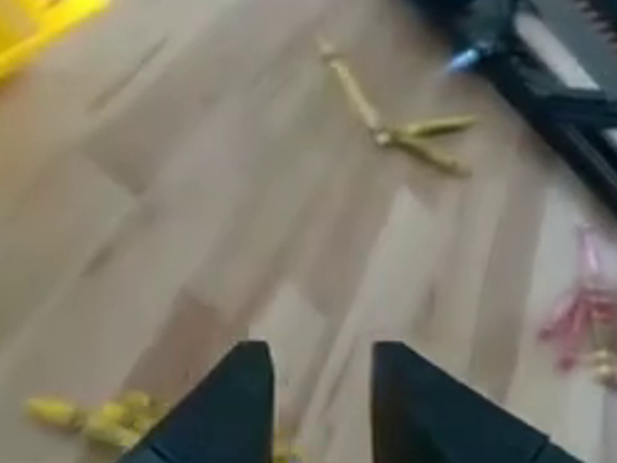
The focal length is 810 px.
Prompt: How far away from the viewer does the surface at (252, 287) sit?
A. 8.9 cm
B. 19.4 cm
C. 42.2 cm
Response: C. 42.2 cm

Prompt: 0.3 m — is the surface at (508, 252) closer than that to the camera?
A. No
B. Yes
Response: A. No

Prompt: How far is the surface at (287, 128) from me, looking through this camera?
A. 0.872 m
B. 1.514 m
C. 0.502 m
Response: C. 0.502 m

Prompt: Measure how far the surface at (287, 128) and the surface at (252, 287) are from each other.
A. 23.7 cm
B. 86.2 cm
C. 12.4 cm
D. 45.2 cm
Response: C. 12.4 cm

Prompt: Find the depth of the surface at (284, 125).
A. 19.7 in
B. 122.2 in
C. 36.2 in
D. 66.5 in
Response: A. 19.7 in

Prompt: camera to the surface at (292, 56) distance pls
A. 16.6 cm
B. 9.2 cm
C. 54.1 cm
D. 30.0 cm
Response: C. 54.1 cm

